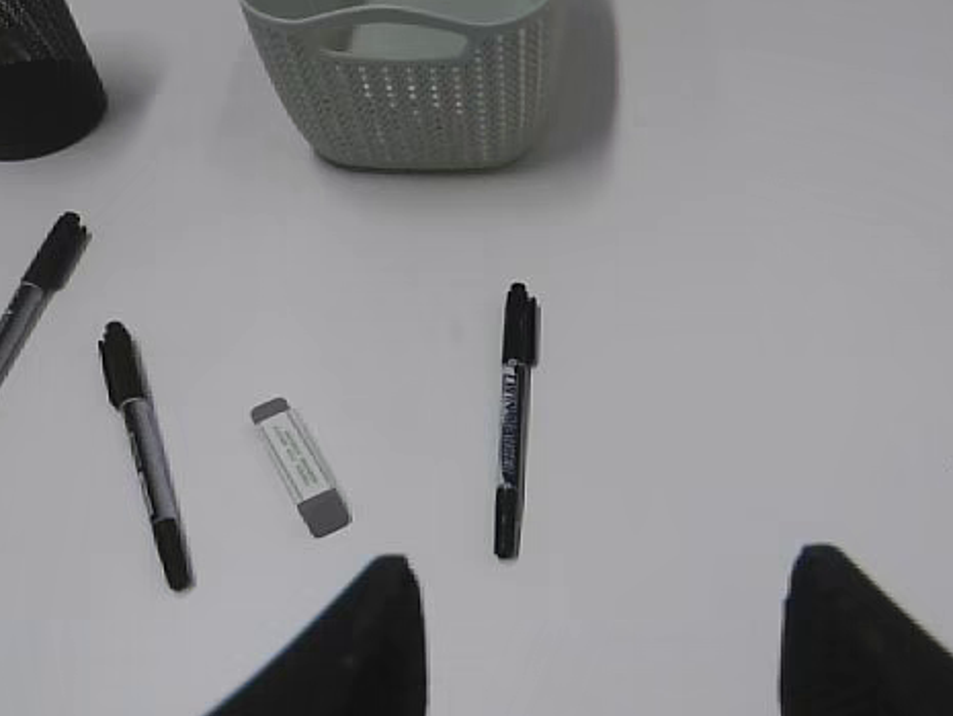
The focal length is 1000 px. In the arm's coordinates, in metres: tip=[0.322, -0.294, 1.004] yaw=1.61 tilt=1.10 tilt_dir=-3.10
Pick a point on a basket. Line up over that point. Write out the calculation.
Basket: pixel (400, 56)
Spot straight below the gripper: below the image
Gap right in the image ≈ -0.089 m
Gap up in the image ≈ 0.364 m
Image right, in the arm's axes = (cos(yaw), sin(yaw)) = (cos(1.61), sin(1.61)) = (-0.039, 0.999)
Image up, in the arm's axes = (-sin(yaw), cos(yaw)) = (-0.999, -0.039)
Move = gap right × image right + gap up × image up = -0.089 × (-0.039, 0.999) + 0.364 × (-0.999, -0.039) = (-0.360, -0.103) m
New position = tip + move = (0.322, -0.294) + (-0.360, -0.103) = (-0.038, -0.397) m
Length of the move = √((-0.360)² + (-0.103)²) = 0.374 m
Already lined up (within 0.02 m)? 0.374 ≥ 0.02, so no
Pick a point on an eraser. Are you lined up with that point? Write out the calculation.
Eraser: pixel (302, 466)
Spot straight below the gripper: below the image
Gap right in the image ≈ -0.115 m
Gap up in the image ≈ 0.175 m
Image right, in the arm's axes = (cos(yaw), sin(yaw)) = (cos(1.61), sin(1.61)) = (-0.039, 0.999)
Image up, in the arm's axes = (-sin(yaw), cos(yaw)) = (-0.999, -0.039)
Move = gap right × image right + gap up × image up = -0.115 × (-0.039, 0.999) + 0.175 × (-0.999, -0.039) = (-0.170, -0.122) m
New position = tip + move = (0.322, -0.294) + (-0.170, -0.122) = (0.152, -0.416) m
Length of the move = √((-0.170)² + (-0.122)²) = 0.209 m
Lined up (within 0.02 m)? 0.209 ≥ 0.02, so no
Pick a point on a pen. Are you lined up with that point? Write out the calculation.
Pen: pixel (515, 417)
Spot straight below the gripper: below the image
Gap right in the image ≈ -0.035 m
Gap up in the image ≈ 0.200 m
Image right, in the arm's axes = (cos(yaw), sin(yaw)) = (cos(1.61), sin(1.61)) = (-0.039, 0.999)
Image up, in the arm's axes = (-sin(yaw), cos(yaw)) = (-0.999, -0.039)
Move = gap right × image right + gap up × image up = -0.035 × (-0.039, 0.999) + 0.200 × (-0.999, -0.039) = (-0.198, -0.043) m
New position = tip + move = (0.322, -0.294) + (-0.198, -0.043) = (0.124, -0.337) m
Length of the move = √((-0.198)² + (-0.043)²) = 0.203 m
Lined up (within 0.02 m)? 0.203 ≥ 0.02, so no
